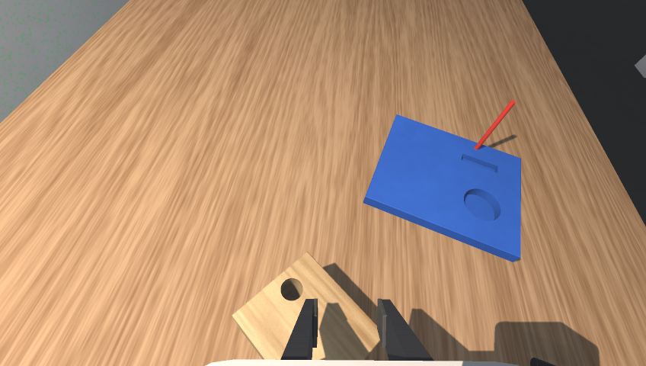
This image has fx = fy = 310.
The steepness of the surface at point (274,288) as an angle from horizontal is 0°.
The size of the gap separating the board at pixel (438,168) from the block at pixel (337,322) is 3.4 inches.
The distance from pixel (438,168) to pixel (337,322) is 7.4 inches.
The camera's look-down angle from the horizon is 55°.
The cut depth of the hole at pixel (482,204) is 0.4 inches.
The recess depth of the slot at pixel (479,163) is 0.2 inches.
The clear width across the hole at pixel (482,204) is 1.3 inches.
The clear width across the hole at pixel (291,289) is 0.5 inches.
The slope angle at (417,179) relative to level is 0°.
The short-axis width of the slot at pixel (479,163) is 0.4 inches.
